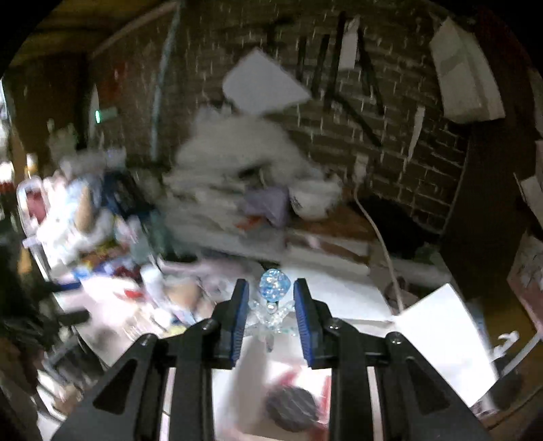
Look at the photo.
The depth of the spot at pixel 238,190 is 48.6 centimeters.
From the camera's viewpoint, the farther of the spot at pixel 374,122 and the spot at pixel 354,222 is the spot at pixel 374,122.
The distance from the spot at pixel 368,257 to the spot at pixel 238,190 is 32.4 centimeters.
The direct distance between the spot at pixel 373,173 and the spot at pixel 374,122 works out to 16.2 centimeters.
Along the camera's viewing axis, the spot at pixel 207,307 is 34.6 centimeters out.
